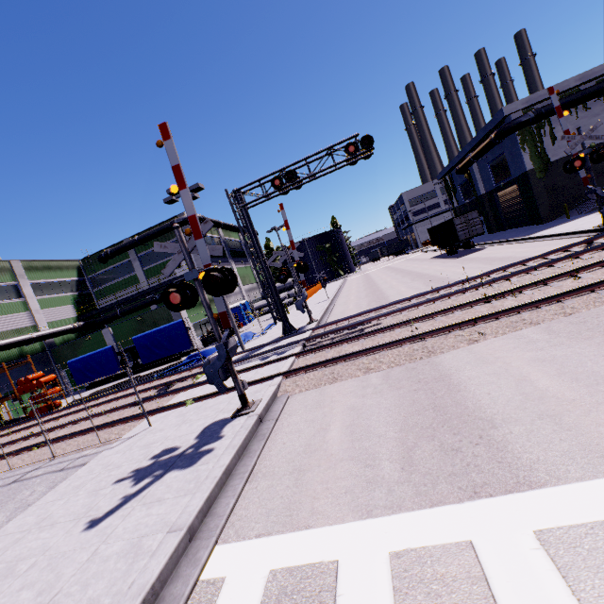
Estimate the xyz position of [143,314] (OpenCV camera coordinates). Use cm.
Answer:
(-1535, 124, 2933)

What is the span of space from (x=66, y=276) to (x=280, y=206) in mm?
32927

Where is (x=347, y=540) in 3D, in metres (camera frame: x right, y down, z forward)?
(0.53, 2.77, 3.51)

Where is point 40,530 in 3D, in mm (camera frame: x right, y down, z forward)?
(-4969, 4343, 5730)

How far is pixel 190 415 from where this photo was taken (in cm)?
936

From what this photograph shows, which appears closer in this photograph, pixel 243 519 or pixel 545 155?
pixel 243 519

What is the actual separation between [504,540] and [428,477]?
112 cm

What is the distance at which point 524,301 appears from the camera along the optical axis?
9.14 m

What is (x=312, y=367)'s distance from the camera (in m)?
9.70

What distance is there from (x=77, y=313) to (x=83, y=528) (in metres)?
38.5

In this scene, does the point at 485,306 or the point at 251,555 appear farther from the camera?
the point at 485,306

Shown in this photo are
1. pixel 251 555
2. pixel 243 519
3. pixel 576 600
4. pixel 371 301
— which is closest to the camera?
pixel 576 600

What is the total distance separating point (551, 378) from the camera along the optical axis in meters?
5.11

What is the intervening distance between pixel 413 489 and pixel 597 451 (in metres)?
2.12

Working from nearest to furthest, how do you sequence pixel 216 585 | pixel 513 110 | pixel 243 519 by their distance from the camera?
pixel 216 585
pixel 243 519
pixel 513 110

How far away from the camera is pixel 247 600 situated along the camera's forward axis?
3.24 m

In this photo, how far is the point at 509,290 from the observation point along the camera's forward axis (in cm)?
1016

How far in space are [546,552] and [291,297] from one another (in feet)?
146

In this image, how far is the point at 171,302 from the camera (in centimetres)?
777

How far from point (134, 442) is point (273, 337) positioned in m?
10.7

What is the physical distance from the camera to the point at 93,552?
452 centimetres

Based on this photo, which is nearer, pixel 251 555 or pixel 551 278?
pixel 251 555

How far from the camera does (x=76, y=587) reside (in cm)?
395
